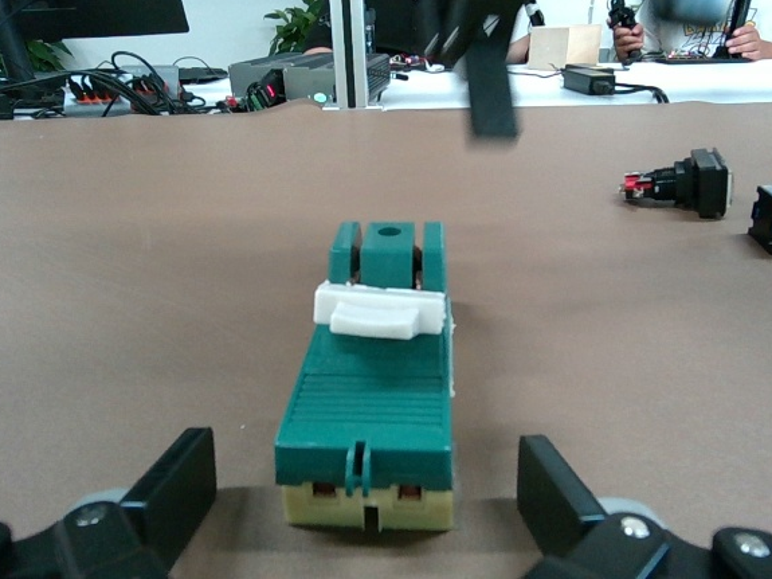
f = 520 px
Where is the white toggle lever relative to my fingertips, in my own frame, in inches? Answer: I'd say 0.1 in right, 1.9 in up and 0.2 in back.
